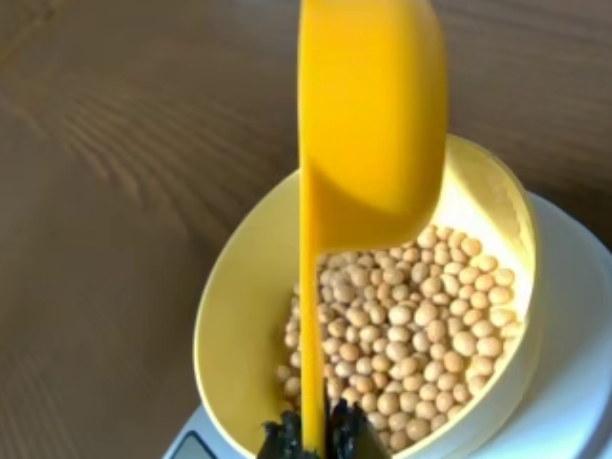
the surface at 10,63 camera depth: 811 mm.
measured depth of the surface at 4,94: 756 mm.
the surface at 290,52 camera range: 457 mm.
